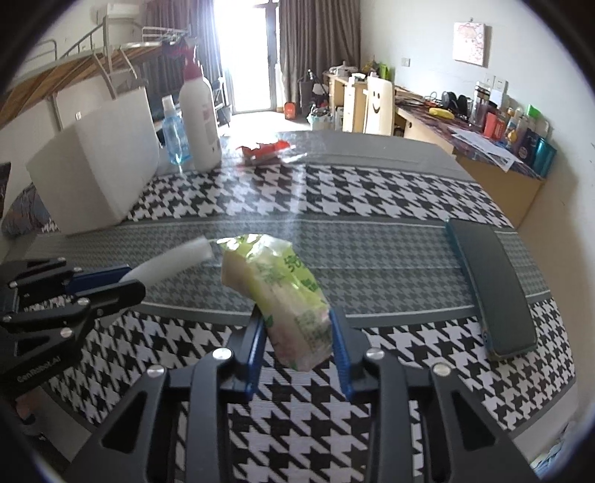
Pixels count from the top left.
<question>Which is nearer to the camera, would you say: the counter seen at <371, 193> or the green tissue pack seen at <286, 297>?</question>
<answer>The nearer one is the green tissue pack.</answer>
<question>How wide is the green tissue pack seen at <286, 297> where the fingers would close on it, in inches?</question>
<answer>Close to 1.3 inches.</answer>
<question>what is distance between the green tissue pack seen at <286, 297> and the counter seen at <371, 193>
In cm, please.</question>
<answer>About 20.7 centimeters apart.</answer>
